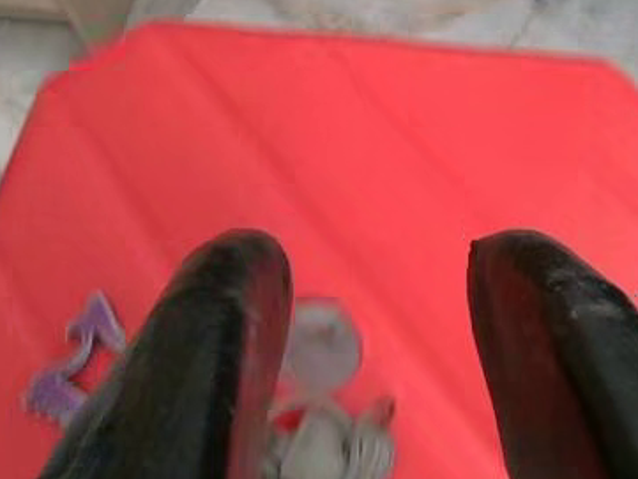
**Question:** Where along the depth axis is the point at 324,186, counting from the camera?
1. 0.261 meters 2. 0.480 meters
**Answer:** 1.

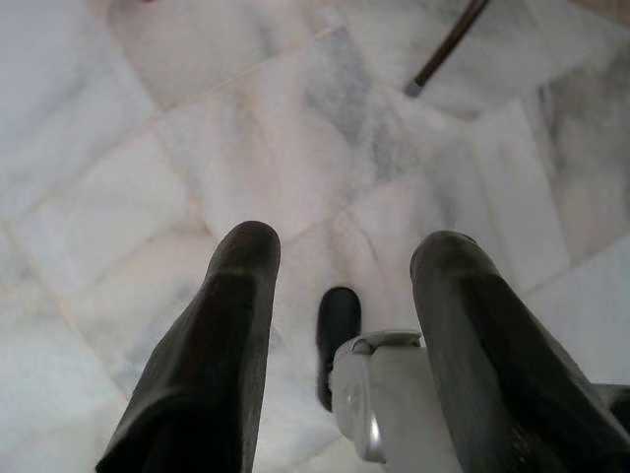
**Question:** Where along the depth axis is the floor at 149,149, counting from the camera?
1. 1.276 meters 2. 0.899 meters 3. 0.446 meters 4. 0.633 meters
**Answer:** 4.

